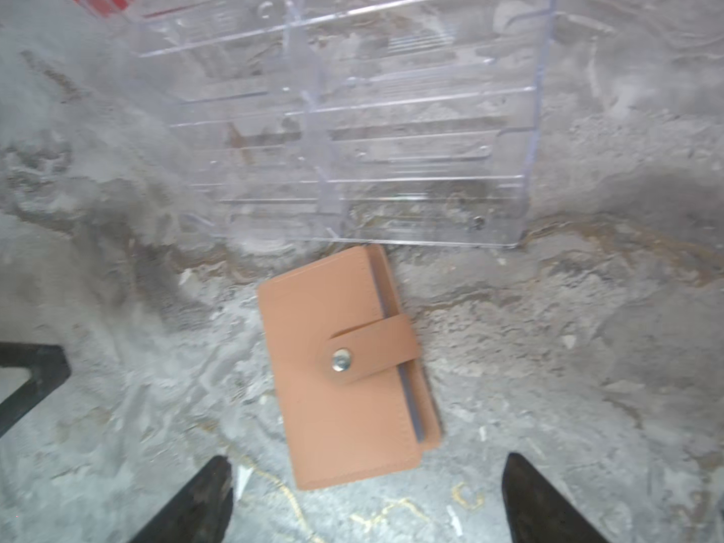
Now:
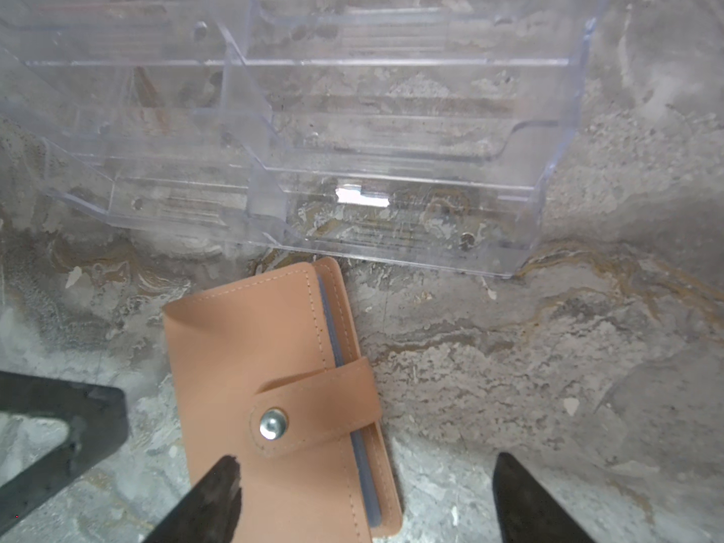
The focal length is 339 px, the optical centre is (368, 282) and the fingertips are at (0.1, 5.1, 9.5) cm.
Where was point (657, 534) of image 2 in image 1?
[646, 437]
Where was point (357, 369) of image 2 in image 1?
[400, 320]
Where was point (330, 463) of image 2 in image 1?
[384, 387]
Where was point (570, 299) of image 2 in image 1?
[563, 259]
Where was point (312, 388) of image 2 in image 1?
[368, 333]
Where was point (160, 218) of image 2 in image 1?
[249, 226]
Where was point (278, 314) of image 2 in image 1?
[341, 285]
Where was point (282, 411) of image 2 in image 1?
[348, 350]
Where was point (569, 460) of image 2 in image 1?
[571, 384]
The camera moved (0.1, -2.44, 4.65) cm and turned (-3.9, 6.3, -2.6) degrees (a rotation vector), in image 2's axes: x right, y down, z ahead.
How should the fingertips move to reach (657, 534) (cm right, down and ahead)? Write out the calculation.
Match in image 1: (646, 437)
Lens distortion: small
With the camera's turn undone = (646, 437) rotated by (3.9, -6.3, 2.6) degrees = (576, 410)
Shift in y = 410 - 534 = -124 px
Pixels from centre = 410 - 282 = 128 px
Depth = (focal length × move down - pixels from centre × move ahead) / shift = (339 × (-2.44) - 128 × 4.65) / (-124) = (-827.16 - 595.2) / (-124) = -1422.36 / (-124) = 11.5 cm
Right of the camera ≈ 9.9 cm
Down from the camera ≈ 8.0 cm
Offset = (right, down, depth) - fingertips = (9.9, 8.0, 11.5) - (0.1, 5.1, 9.5) = (9.8, 2.9, 2.0) cm
Between the fingers? no
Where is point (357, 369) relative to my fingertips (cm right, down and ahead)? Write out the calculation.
Match in image 1: (400, 320)
Lens distortion: small
With the camera's turn undone = (400, 320) rotated by (3.9, -6.3, 2.6) degrees = (361, 297)
Shift in y = 297 - 369 = -72 px
Pixels from centre = 297 - 282 = 15 px
Depth = (focal length × move down - pixels from centre × move ahead) / shift = (339 × (-2.44) - 15 × 4.65) / (-72) = (-827.16 - 69.75) / (-72) = -896.91 / (-72) = 12.5 cm
Right of the camera ≈ -0.4 cm
Down from the camera ≈ 3.0 cm
Offset = (right, down, depth) - fingertips = (-0.4, 3.0, 12.5) - (0.1, 5.1, 9.5) = (-0.5, -2.1, 3.0) cm
Between the fingers? no
